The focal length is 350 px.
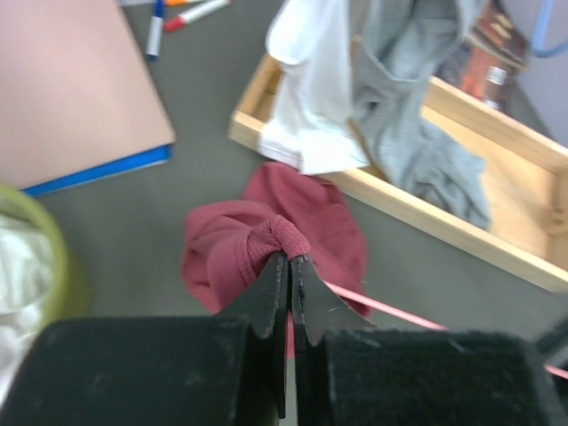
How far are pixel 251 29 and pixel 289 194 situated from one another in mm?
290

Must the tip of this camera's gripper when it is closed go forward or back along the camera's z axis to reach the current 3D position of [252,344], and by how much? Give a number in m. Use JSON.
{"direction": "back", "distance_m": 0.107}

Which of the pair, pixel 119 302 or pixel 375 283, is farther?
pixel 375 283

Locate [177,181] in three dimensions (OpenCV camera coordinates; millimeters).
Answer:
(-143, -42, 449)

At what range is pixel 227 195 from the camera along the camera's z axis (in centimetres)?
46.2

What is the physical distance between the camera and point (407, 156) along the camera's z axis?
51.8 centimetres

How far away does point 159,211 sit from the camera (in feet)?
1.418

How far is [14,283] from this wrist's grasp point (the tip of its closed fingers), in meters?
0.247

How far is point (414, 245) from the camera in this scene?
1.691ft

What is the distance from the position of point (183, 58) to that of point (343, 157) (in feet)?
0.912

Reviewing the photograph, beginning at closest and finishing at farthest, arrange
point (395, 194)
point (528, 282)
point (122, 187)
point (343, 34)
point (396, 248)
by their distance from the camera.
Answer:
1. point (343, 34)
2. point (122, 187)
3. point (395, 194)
4. point (396, 248)
5. point (528, 282)

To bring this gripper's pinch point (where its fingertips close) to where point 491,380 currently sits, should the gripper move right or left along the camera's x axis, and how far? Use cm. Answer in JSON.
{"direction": "right", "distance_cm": 1.7}

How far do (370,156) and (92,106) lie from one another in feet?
1.231

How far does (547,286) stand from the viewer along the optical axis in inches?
21.31

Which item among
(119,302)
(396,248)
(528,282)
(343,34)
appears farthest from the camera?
(528,282)

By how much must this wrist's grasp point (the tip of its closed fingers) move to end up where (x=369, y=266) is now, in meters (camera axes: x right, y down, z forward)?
(0.113, 0.055, 0.337)

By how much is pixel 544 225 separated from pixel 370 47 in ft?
1.565

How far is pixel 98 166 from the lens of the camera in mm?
423

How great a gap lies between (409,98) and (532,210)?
345mm

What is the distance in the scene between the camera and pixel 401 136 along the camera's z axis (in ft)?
1.579

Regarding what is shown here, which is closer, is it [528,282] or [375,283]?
[375,283]

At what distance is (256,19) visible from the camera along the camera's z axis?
1.832 ft

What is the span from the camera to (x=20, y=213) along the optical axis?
282mm

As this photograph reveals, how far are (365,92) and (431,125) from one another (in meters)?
0.198

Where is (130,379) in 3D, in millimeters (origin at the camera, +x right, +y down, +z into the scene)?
(-14, 15, 31)

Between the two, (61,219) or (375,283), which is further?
(375,283)

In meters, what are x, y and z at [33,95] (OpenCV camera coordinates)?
(-0.305, -0.141, 0.409)
